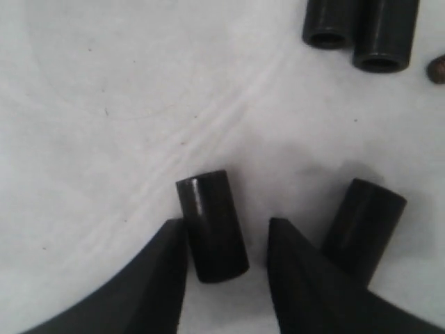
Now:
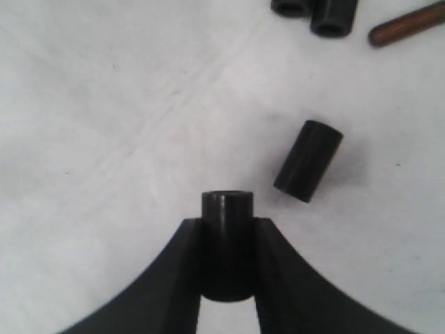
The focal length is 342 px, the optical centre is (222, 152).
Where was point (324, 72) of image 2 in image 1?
[372, 115]
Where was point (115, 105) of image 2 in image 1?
[106, 159]
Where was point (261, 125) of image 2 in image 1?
[292, 182]
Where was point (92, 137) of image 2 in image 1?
[77, 200]
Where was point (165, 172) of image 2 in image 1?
hidden
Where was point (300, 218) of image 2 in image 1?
hidden
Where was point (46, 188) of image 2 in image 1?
[18, 266]
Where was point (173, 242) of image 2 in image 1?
on the gripper
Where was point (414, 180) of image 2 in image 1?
out of view
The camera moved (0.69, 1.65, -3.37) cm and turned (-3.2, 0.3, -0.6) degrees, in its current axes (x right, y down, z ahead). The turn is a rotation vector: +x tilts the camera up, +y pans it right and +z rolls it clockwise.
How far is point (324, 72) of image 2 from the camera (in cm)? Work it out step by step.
In image 1: (372, 115)
Lens distortion: small
Without the rotation = (372, 115) rotated by (3.2, -0.3, 0.6) degrees = (371, 97)
Shift in x = 371 - 324 = 47 px
Pixels from centre = 371 - 222 = 149 px
Depth = (focal length * move right - pixels from centre * move ahead) / shift = (342 * 0.69 - 149 * (-3.37)) / 47 = (235.98 - (-502.13)) / 47 = 738.11 / 47 = 15.7 cm
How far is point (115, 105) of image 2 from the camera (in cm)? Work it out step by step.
In image 1: (106, 159)
Lens distortion: small
Without the rotation = (106, 159) rotated by (3.2, -0.3, 0.6) degrees = (104, 139)
Shift in y = 139 - 105 = 34 px
Pixels from centre = 139 - 152 = -13 px
Depth = (focal length * move down - pixels from centre * move ahead) / shift = (342 * 1.65 - (-13) * (-3.37)) / 34 = (564.3 - 43.81) / 34 = 520.49 / 34 = 15.3 cm
